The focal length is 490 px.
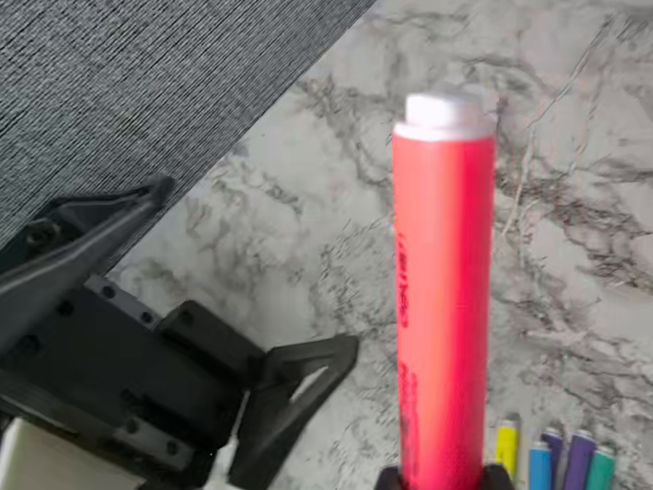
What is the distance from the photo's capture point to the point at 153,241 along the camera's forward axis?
713 mm

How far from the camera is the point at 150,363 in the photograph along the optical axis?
24.5 cm

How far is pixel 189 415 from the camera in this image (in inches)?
9.78

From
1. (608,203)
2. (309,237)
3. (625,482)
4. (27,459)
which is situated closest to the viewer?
(27,459)

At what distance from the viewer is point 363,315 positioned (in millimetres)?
486

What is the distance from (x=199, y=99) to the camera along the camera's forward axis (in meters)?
0.740

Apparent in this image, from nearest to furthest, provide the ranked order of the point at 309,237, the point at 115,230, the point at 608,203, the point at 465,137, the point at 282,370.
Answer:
the point at 465,137
the point at 115,230
the point at 282,370
the point at 608,203
the point at 309,237

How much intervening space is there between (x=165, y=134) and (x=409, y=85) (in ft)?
1.153

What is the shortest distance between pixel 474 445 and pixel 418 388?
1.4cm

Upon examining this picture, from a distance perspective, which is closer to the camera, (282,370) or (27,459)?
(27,459)

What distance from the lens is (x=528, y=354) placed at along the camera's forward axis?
14.94 inches

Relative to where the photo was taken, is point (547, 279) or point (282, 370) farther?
point (547, 279)

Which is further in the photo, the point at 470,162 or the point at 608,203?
the point at 608,203

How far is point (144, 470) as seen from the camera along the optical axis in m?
0.235

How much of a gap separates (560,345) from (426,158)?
1.195 feet

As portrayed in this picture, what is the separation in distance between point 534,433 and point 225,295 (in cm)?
37.0

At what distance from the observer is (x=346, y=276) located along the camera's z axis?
51.8 cm

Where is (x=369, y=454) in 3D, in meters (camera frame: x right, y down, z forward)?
(0.040, 0.164, 0.422)

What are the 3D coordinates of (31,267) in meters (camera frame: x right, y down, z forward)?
(-0.093, 0.006, 0.191)

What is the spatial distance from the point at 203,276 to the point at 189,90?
0.256 m

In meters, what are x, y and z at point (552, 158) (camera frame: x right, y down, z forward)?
(0.223, -0.080, 0.442)

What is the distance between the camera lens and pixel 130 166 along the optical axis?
744mm

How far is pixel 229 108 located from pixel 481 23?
0.387 m
